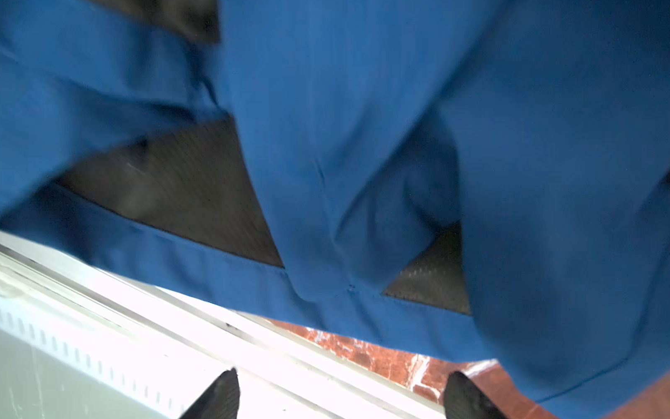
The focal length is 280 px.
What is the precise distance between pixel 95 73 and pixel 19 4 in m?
0.024

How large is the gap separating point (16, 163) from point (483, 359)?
0.644ft

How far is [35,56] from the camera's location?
90 mm

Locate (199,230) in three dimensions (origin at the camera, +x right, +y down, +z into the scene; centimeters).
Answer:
(-6.6, 1.0, 13.8)

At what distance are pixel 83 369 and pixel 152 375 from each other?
69 millimetres

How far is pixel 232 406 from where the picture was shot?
86mm

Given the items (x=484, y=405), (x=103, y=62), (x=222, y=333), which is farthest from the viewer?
(x=222, y=333)

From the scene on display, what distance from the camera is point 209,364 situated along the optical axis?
0.616ft

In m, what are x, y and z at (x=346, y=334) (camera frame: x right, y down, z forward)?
(0.006, 0.060, 0.141)

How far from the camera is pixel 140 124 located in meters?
0.102

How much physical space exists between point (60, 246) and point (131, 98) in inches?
2.75

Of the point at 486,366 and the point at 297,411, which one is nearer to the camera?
the point at 486,366

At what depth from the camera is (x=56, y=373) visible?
23.1cm

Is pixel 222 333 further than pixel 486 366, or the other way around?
pixel 222 333

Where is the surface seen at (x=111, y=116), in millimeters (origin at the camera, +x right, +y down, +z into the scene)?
(-75, -29, 96)

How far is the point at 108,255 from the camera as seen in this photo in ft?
0.425

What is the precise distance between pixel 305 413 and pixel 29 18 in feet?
0.719

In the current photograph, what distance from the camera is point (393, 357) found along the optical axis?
160 mm

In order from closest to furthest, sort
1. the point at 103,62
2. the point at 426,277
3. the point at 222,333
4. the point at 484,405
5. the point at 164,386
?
the point at 484,405
the point at 103,62
the point at 426,277
the point at 222,333
the point at 164,386

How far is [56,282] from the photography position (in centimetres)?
20.0

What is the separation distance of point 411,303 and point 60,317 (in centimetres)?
25.7

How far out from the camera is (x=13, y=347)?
0.778 feet
